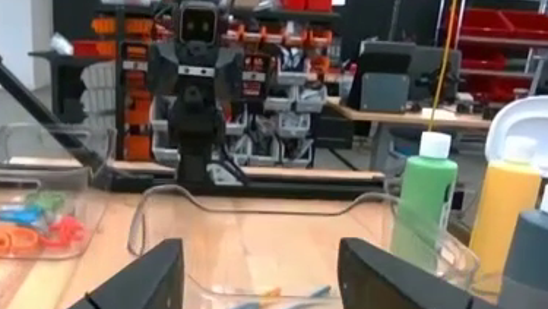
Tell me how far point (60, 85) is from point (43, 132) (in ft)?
11.61

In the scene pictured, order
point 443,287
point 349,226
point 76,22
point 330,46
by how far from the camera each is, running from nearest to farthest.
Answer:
point 443,287
point 349,226
point 330,46
point 76,22

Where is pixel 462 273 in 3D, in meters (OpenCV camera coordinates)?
(0.134, 0.085, 0.353)

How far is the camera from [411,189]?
0.50 m

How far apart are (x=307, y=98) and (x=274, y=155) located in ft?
1.10

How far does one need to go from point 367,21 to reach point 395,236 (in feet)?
15.90

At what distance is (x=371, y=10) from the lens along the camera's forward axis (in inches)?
199.18

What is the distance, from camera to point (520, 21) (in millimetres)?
4841

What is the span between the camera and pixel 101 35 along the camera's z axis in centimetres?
274.6

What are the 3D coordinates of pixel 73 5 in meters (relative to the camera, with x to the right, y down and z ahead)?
(-1.949, -1.454, 4.426)

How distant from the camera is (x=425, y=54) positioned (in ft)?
8.45

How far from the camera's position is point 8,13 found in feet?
15.33

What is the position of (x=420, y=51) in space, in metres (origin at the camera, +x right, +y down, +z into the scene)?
(0.730, -0.517, 2.524)

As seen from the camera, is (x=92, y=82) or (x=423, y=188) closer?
(x=423, y=188)

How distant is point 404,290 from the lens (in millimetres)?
79

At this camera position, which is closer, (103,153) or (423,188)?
(423,188)

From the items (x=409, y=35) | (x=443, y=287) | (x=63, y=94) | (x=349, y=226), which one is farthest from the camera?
(x=409, y=35)

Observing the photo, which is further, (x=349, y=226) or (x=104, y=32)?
(x=104, y=32)

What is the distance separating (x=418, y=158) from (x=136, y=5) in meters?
2.33

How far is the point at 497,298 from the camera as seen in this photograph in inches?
13.65

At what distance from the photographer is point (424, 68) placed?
102.37 inches

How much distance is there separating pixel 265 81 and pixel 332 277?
1893 millimetres

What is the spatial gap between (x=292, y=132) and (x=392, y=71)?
0.57 meters
